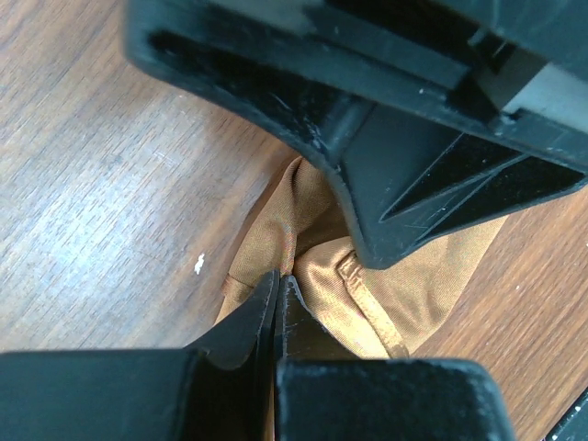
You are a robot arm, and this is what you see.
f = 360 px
Depth estimate for point (x=254, y=182), please. Use inches. A rough figure will do. Return JSON. -> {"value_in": 6}
Estimate the depth separation of point (x=533, y=299) relative to point (x=152, y=260). Use inches. A rough figure will do. Return JSON. -> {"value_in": 2}
How far does point (x=54, y=132) lie from the point of view of this shot? Use inches. A rough figure will do. Return JSON. -> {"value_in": 5}
Where along the depth axis is point (x=46, y=261), counting from the camera? Use inches. A rough figure will do. Return JSON. -> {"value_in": 6}
